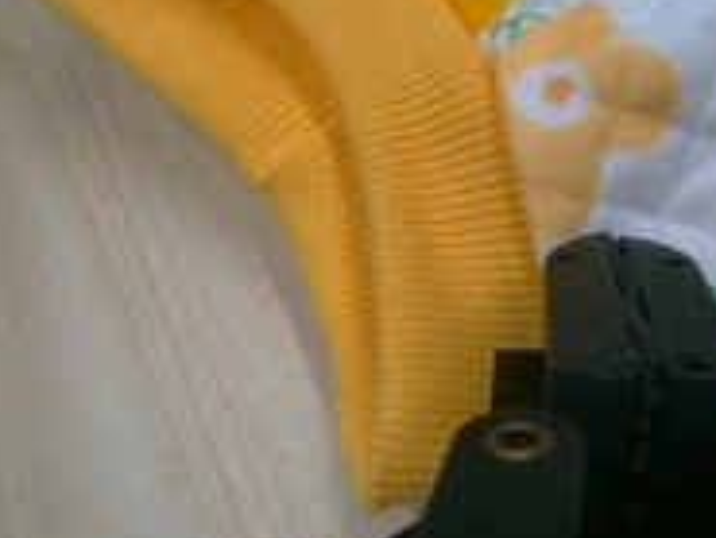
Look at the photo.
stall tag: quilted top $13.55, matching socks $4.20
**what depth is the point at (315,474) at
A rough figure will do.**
~5 inches.

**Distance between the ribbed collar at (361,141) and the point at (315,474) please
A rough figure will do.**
~2 inches.

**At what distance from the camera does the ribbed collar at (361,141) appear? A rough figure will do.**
~4 inches.

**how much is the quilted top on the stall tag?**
the quilted top is $13.55.

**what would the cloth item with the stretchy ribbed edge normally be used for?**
wearing as clothing

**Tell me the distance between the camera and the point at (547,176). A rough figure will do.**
~4 inches.

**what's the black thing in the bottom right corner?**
the gripper's jaws

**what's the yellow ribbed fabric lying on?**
it's lying on a pale surface that looks like wood.

